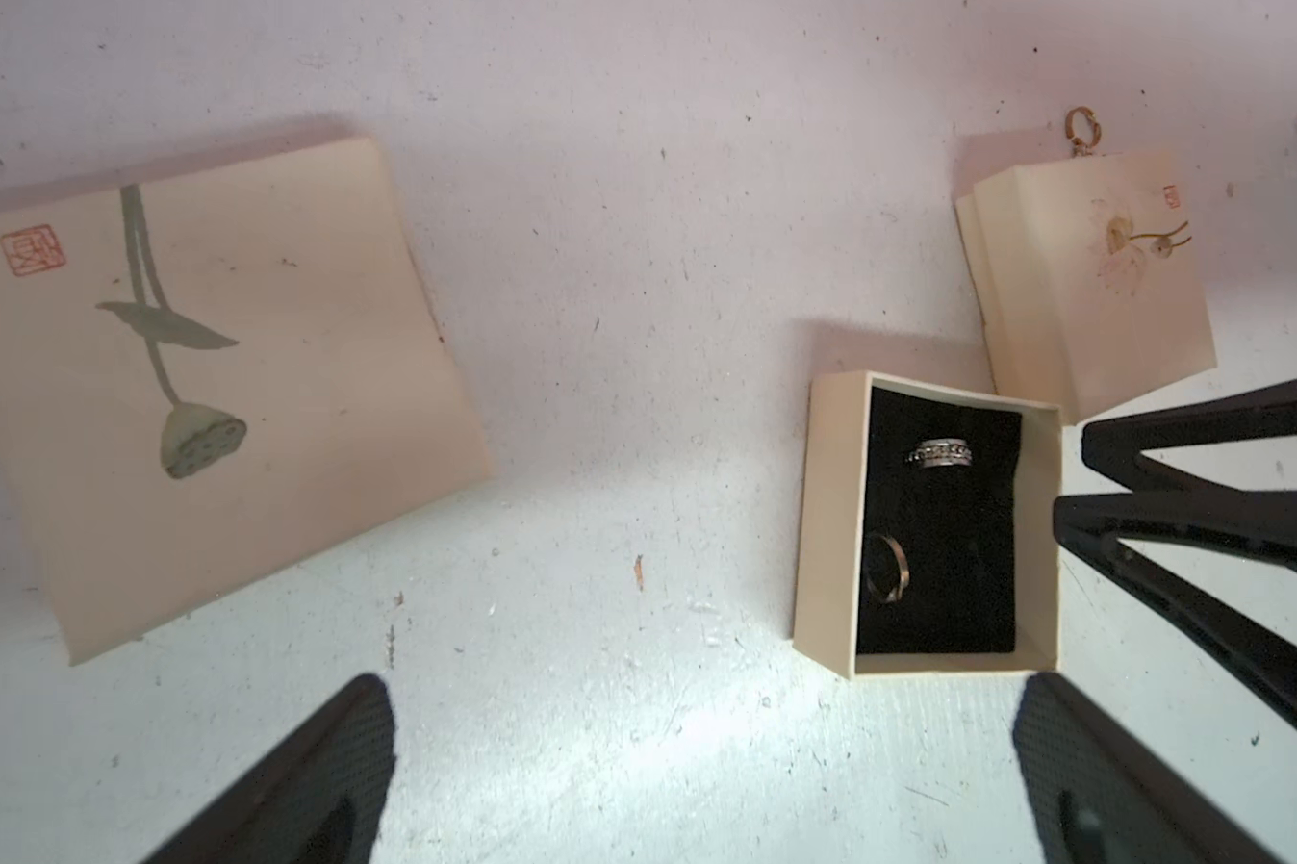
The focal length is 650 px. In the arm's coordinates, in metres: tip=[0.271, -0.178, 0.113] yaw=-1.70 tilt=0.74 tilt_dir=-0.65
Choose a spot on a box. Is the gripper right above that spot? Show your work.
Box: at (1080, 251)
Going straight down, the gripper lands at: (558, 590)
Offset right in the picture ≈ 0.173 m
Offset up in the picture ≈ 0.102 m
Picture right, in the arm's axes = (cos(yaw), sin(yaw)) = (cos(-1.70), sin(-1.70)) = (-0.129, -0.992)
Picture up, in the arm's axes = (-sin(yaw), cos(yaw)) = (0.992, -0.129)
Move = offset right × picture right + offset up × picture up = 0.173 × (-0.129, -0.992) + 0.102 × (0.992, -0.129) = (0.079, -0.185) m
Target = tip + move = (0.271, -0.178) + (0.079, -0.185) = (0.350, -0.363) m
Distance to move = √(0.079² + (-0.185)²) = 0.201 m
Lined up (within 0.02 m)? 0.201 ≥ 0.02, so no
